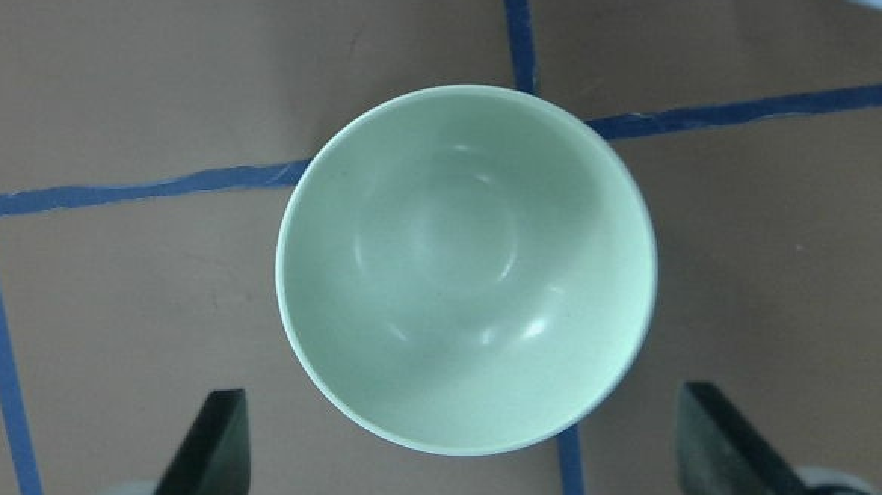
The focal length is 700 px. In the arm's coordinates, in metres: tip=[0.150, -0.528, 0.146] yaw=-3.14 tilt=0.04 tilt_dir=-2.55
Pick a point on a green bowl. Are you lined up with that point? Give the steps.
Green bowl: at (467, 252)
Going straight down, the gripper lands at: (424, 258)
Error right in the image ≈ 0.019 m
Error up in the image ≈ 0.001 m
Image right, in the arm's axes = (cos(yaw), sin(yaw)) = (cos(-3.14), sin(-3.14)) = (-1.000, -0.002)
Image up, in the arm's axes = (-sin(yaw), cos(yaw)) = (0.002, -1.000)
Move = error right × image right + error up × image up = 0.019 × (-1.000, -0.002) + 0.001 × (0.002, -1.000) = (-0.019, -0.001) m
New position = tip + move = (0.150, -0.528) + (-0.019, -0.001) = (0.131, -0.529) m
Length of the move = √((-0.019)² + (-0.001)²) = 0.019 m
Lined up (within 0.02 m)? 0.019 < 0.02, so yes
